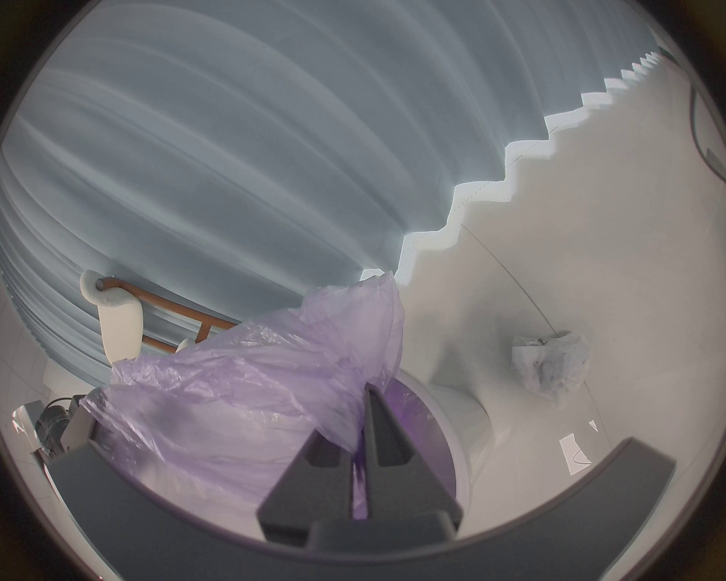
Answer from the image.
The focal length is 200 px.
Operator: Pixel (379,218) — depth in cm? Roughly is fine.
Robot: about 45 cm
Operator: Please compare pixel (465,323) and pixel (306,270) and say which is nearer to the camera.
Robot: pixel (465,323)
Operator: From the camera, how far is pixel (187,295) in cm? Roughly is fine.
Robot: about 41 cm
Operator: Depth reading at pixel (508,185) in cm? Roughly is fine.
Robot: about 38 cm
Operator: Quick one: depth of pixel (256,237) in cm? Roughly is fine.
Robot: about 42 cm
